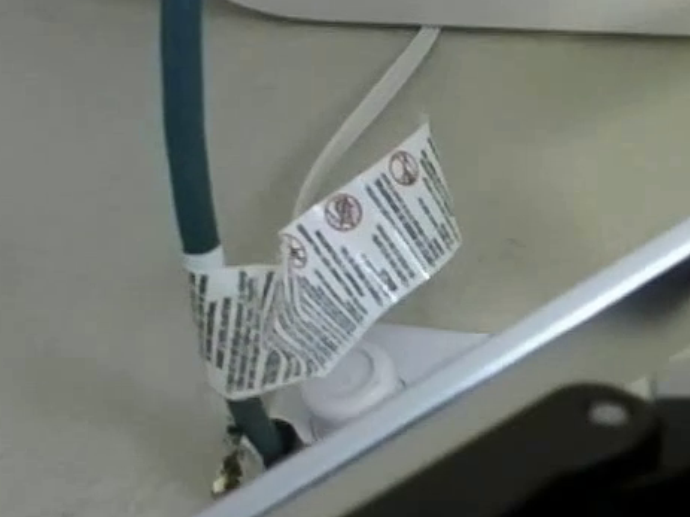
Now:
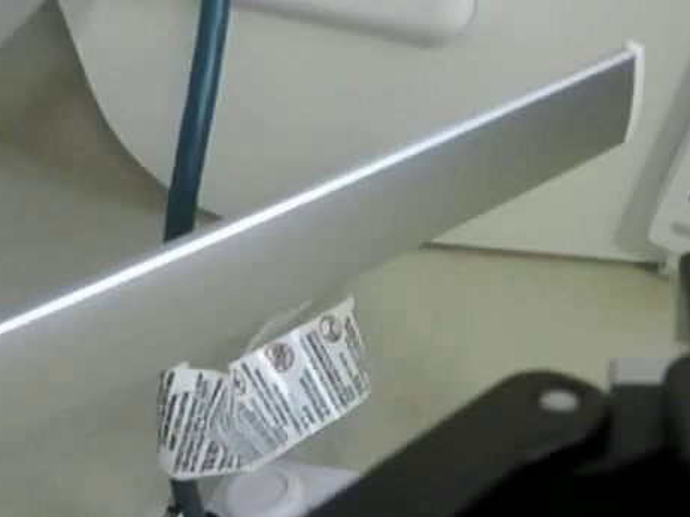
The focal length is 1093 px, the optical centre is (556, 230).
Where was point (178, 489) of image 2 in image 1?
[236, 408]
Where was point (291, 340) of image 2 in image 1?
[355, 189]
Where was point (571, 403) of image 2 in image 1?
on the gripper
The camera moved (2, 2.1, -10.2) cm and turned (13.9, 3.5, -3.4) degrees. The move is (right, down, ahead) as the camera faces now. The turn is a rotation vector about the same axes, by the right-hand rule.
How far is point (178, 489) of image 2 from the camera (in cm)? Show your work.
In image 1: (236, 408)
Lens distortion: small
With the camera's turn undone = (236, 408) rotated by (-13.9, -3.5, 3.4) degrees = (116, 680)
Disparity in y = 680 - 489 = 191 px
Pixels from centre = 680 - 230 = 450 px
Depth = (focal length * move down - pixels from centre * move ahead) / disparity = (1093 * 2.1 - 450 * (-10.2)) / 191 = (2295.3 - (-4590)) / 191 = 6885.3 / 191 = 36.0 cm
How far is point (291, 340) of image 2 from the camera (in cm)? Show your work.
In image 1: (355, 189)
Lens distortion: small
With the camera's turn undone = (355, 189) rotated by (-13.9, -3.5, 3.4) degrees = (275, 444)
Disparity in y = 444 - 340 = 104 px
Pixels from centre = 444 - 230 = 214 px
Depth = (focal length * move down - pixels from centre * move ahead) / disparity = (1093 * 2.1 - 214 * (-10.2)) / 104 = (2295.3 - (-2182.8)) / 104 = 4478.1 / 104 = 43.1 cm
